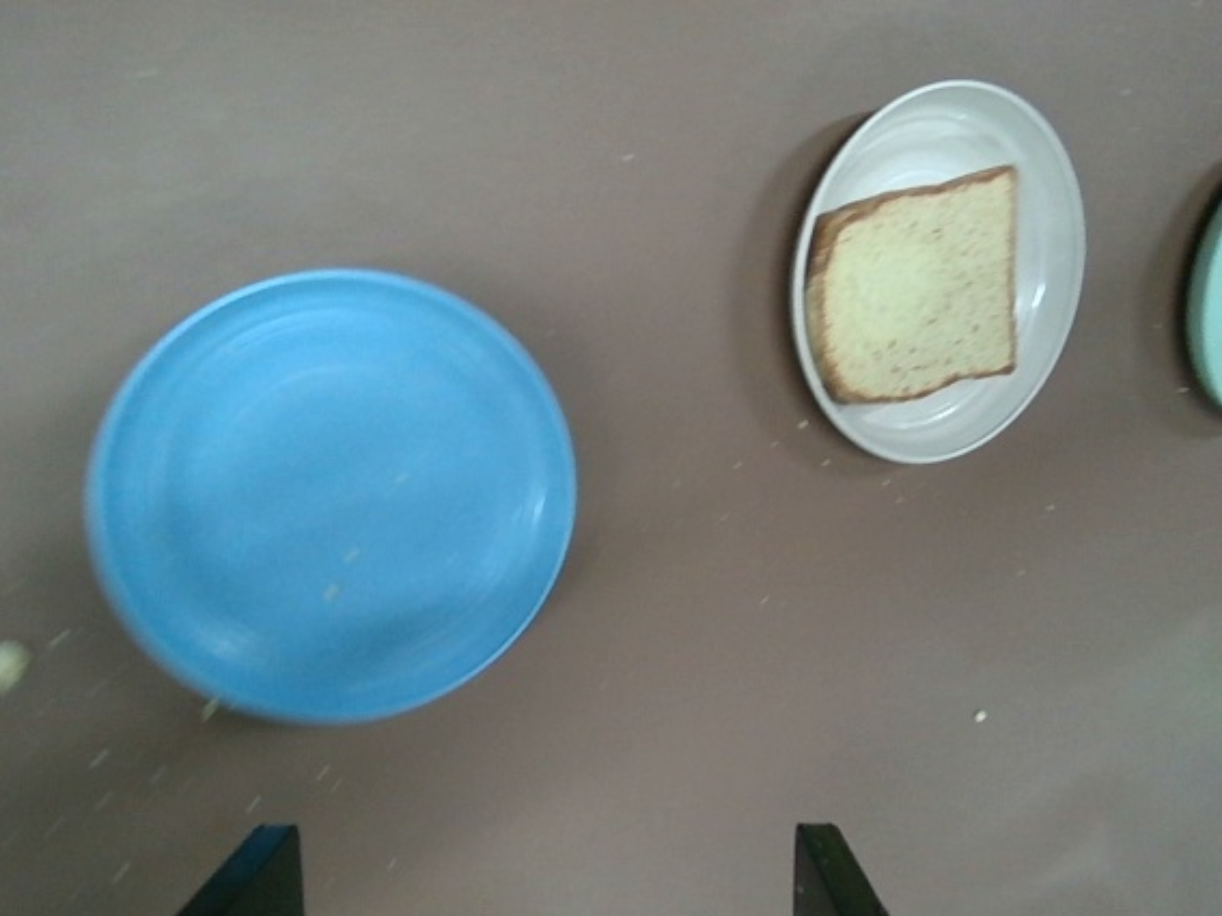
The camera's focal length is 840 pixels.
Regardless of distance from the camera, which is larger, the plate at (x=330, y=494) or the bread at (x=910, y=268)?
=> The plate.
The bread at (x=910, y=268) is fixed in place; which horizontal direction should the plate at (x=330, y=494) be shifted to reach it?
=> Right.
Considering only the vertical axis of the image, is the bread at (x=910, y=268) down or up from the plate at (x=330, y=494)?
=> Up.
